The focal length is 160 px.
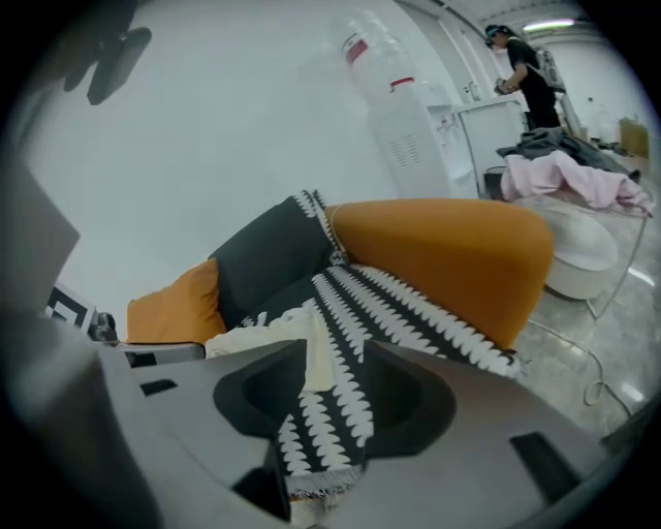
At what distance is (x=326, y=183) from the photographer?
2.007 feet

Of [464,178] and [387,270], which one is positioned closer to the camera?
[387,270]

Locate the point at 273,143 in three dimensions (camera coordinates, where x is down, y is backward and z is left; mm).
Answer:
(-466, -497, 228)

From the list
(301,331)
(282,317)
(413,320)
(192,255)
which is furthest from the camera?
(192,255)

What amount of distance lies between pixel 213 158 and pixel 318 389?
772 mm

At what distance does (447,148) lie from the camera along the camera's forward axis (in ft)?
1.384

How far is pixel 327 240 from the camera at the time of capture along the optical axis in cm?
55.9

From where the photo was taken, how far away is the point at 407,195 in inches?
27.14

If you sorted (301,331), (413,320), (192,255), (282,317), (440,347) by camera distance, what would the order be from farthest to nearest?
(192,255), (282,317), (301,331), (413,320), (440,347)

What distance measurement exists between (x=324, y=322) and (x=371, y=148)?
74.3 centimetres

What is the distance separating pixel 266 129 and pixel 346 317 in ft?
2.333

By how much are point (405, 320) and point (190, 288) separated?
22.89 inches

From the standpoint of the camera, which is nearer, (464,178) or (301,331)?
(301,331)

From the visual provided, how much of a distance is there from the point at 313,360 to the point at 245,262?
420 millimetres

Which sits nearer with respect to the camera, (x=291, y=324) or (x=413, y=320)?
(x=413, y=320)

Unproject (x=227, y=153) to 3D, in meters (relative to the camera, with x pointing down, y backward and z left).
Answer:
(-0.415, -0.453, 0.394)

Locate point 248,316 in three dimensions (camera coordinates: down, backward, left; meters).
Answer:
(0.206, -0.543, 0.322)

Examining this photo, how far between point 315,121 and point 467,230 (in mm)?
698

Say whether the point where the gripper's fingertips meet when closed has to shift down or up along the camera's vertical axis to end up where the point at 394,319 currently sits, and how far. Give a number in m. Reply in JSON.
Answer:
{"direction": "down", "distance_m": 0.049}

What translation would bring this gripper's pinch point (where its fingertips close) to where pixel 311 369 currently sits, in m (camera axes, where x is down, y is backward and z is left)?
(0.136, -0.140, 0.030)

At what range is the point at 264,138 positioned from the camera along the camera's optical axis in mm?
481

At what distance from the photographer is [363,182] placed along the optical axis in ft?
2.138

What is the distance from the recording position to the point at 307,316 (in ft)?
1.169

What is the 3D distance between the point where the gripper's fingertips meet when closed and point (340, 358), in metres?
0.190

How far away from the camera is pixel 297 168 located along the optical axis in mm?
561

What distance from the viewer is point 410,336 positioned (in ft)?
0.732

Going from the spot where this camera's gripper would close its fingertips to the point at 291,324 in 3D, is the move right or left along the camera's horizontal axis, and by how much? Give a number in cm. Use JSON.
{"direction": "left", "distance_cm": 9.0}
